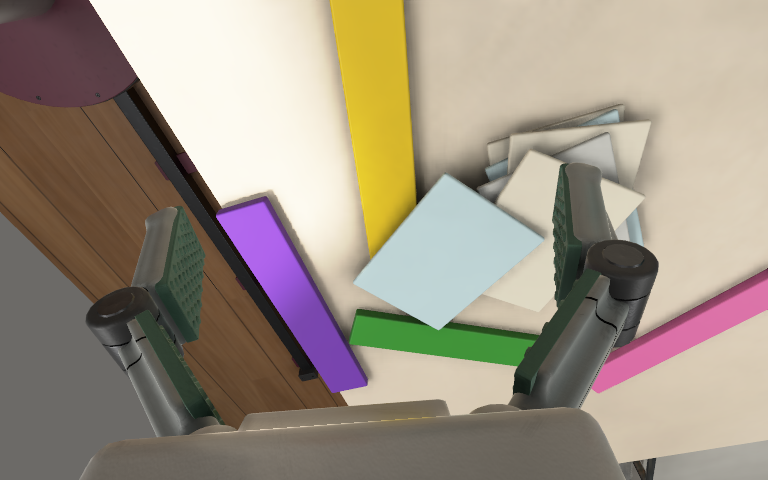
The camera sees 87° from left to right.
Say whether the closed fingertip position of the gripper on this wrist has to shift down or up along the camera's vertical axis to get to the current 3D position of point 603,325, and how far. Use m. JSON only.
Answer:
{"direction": "down", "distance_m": 0.031}

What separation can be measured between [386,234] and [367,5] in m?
0.171

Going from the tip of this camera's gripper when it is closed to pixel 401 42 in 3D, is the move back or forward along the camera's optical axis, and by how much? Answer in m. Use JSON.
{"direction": "forward", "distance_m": 0.103}

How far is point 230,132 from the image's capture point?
30.5cm

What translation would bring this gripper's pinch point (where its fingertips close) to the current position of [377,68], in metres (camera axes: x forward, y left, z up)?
(0.112, -0.001, 0.102)

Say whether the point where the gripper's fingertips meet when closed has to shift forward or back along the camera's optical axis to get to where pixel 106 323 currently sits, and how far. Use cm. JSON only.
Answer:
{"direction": "back", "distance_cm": 5.4}

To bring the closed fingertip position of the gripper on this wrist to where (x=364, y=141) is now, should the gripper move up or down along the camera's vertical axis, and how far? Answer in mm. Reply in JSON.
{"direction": "up", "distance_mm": 61}

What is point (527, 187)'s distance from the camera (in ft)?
1.000

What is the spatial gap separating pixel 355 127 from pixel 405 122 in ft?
0.118

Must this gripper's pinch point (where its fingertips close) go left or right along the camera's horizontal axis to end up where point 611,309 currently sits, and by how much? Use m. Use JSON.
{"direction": "right", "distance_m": 0.060}

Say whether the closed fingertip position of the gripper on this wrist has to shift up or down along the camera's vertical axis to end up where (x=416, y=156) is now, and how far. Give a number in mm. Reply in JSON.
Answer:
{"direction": "up", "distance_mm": 54}

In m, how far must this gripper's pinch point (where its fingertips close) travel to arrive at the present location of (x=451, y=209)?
0.170

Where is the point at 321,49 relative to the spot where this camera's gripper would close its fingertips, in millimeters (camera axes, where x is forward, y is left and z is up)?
(115, 37, 116)

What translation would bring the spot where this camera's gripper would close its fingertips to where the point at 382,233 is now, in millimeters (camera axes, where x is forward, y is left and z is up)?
(190, -4, -5)

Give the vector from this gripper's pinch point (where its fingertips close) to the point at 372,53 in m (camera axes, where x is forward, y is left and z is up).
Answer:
(0.107, 0.002, 0.110)

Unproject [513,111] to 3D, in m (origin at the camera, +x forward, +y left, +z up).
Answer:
(0.299, -0.095, 0.094)

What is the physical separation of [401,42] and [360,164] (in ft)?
0.293

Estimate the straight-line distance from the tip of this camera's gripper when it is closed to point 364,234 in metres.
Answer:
0.204

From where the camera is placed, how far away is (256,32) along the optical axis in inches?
10.48

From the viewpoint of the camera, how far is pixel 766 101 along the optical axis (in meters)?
0.298
